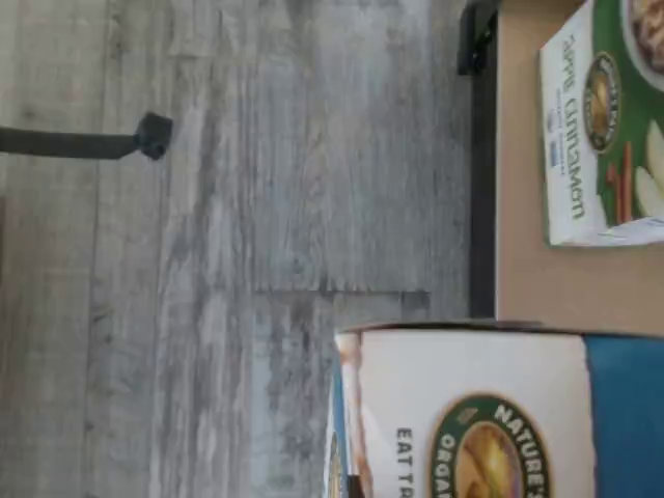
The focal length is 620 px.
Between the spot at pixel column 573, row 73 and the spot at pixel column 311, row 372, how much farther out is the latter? 110 mm.
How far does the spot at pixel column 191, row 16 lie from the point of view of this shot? 483 mm.
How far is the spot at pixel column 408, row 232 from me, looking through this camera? 471 mm.
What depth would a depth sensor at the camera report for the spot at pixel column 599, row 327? 389 mm.
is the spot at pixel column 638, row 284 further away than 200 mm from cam Yes.
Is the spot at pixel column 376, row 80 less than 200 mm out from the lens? No.
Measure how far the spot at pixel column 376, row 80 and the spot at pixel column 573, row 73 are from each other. 174 mm.
